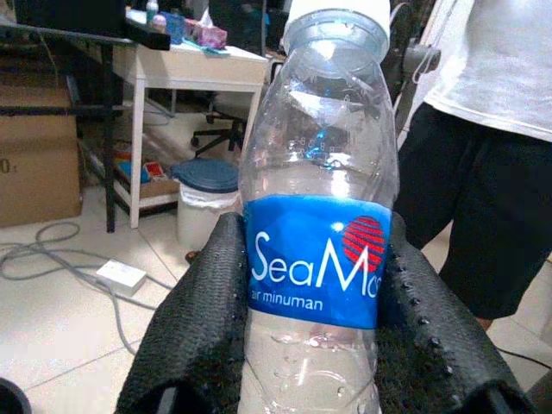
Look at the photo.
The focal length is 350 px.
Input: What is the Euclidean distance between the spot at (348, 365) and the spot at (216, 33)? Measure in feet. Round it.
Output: 4 ft
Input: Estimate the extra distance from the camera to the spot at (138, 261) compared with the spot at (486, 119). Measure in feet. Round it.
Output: 2 ft
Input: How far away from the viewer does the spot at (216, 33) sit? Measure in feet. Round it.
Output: 4 ft
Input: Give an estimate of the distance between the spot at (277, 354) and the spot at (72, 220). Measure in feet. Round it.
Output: 5 ft
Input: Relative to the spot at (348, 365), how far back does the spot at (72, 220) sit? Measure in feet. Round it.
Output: 4 ft
